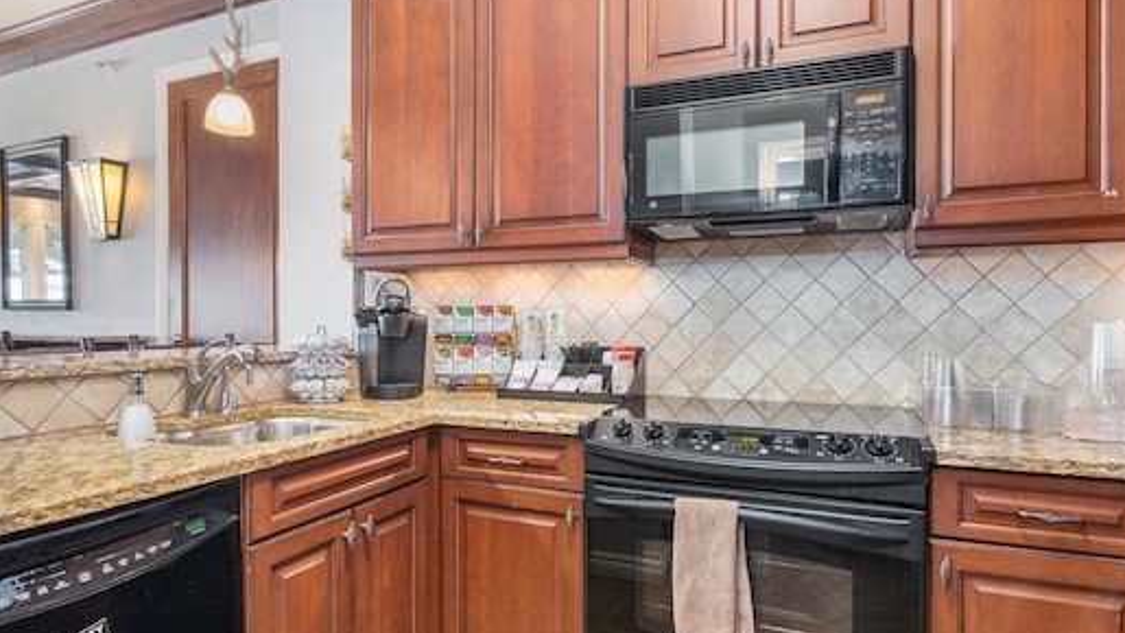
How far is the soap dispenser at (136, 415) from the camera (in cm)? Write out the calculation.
Edge pixels: (137, 373), (136, 448)
Actual span ≈ 17.8 cm
Span in pixels = √((137 - 136)² + (448 - 373)²) = 75 px
Focal length ≈ 640 px
Depth = focal length · actual span / span in pixels = 640 · 17.8 / 75 = 151.9 cm
